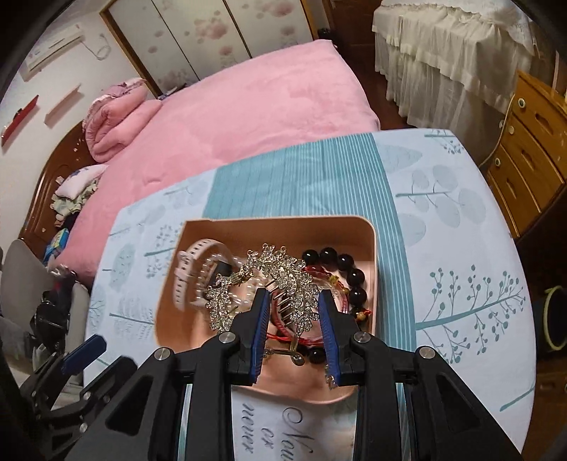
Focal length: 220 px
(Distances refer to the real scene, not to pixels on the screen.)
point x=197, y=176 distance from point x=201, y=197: 6.0 cm
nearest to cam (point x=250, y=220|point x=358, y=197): Point x=250, y=220
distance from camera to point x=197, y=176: 32.0 cm
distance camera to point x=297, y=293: 13.3 cm
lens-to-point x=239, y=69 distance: 110.9 cm
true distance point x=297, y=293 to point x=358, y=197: 13.0 cm
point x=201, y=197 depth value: 28.8 cm
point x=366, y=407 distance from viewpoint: 4.6 cm
